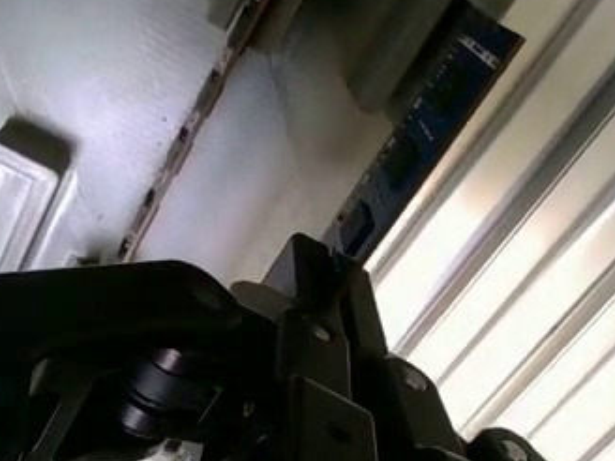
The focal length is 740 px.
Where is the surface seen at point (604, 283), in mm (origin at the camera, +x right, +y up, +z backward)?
(86, -16, -216)

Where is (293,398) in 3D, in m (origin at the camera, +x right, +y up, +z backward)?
(-0.002, -0.021, -0.093)

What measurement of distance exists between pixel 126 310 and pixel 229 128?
0.297ft

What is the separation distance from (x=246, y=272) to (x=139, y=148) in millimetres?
43

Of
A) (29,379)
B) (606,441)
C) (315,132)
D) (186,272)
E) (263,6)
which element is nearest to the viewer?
(29,379)

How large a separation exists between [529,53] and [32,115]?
0.397ft

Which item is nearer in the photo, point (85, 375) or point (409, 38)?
point (85, 375)

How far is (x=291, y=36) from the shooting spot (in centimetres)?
17.6

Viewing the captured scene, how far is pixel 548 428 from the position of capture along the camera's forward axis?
238 millimetres

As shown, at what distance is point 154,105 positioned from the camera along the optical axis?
181mm

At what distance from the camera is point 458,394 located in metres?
0.23

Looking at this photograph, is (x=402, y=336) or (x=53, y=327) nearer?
(x=53, y=327)

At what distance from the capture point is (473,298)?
216 millimetres

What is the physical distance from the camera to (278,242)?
197 millimetres

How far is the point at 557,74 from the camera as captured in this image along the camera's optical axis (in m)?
0.19

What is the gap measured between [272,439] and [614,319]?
0.535ft

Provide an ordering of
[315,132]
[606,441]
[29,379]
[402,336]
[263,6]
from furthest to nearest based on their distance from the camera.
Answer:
[606,441] → [402,336] → [315,132] → [263,6] → [29,379]

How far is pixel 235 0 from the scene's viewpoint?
6.35 inches

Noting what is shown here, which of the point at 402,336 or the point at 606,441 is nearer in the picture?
the point at 402,336

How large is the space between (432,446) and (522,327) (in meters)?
0.13

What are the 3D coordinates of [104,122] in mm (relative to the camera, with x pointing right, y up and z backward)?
(-49, 26, -181)

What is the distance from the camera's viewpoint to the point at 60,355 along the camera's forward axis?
0.09m

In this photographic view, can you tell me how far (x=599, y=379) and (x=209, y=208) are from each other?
0.437ft
